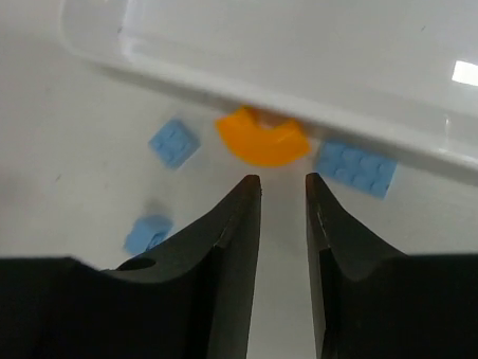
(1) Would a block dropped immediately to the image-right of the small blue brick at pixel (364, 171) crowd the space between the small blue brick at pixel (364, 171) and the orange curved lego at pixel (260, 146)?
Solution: No
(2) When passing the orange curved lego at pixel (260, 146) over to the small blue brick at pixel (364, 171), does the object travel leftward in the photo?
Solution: No
